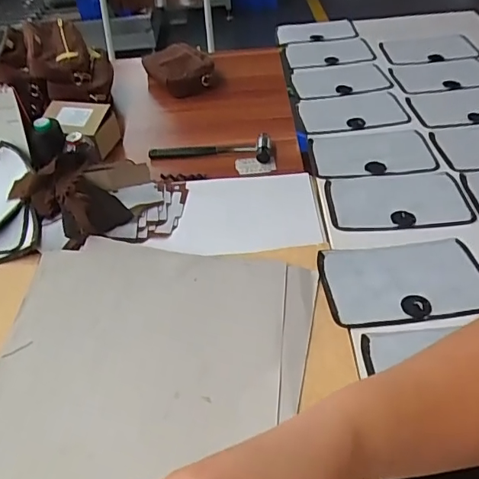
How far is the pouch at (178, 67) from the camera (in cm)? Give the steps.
Opposite edges: (142, 65), (214, 65)
True span: about 17.7 cm
Span in pixels = 214 - 142 = 72 px
Focal length: about 500 px
Distance from the camera = focal length * true span / span in pixels = 500 * 17.7 / 72 = 122.9 cm
